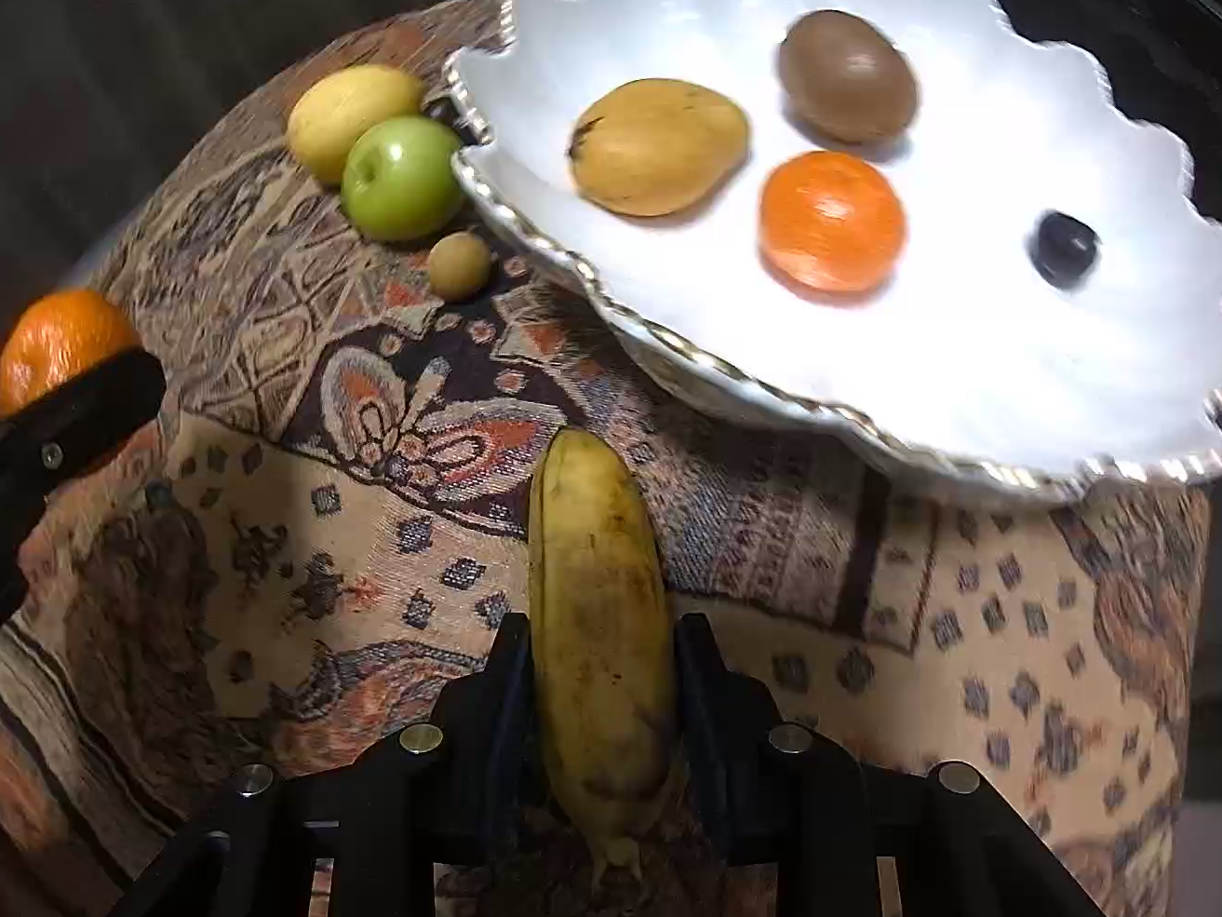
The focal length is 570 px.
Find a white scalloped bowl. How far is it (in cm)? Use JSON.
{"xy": [978, 382], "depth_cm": 14.7}
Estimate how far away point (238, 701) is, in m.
0.137
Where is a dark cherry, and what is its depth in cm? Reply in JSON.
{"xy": [1061, 248], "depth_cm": 14.5}
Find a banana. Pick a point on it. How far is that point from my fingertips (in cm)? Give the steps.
Where the fingertips would meet: pixel (606, 636), depth ≈ 12.9 cm
Banana: pixel (601, 629), depth ≈ 10.2 cm
Forward = object depth − fingertip depth = 10.2 − 12.9 = -2.7 cm
Right of the fingertips ≈ -0.1 cm
Down from the fingertips ≈ -0.9 cm
Straight-line distance = √(forward² + right² + down²) = √((-2.7)² + (-0.1)² + (-0.9)²) = 2.8 cm
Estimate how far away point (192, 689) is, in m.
0.138
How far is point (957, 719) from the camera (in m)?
0.118
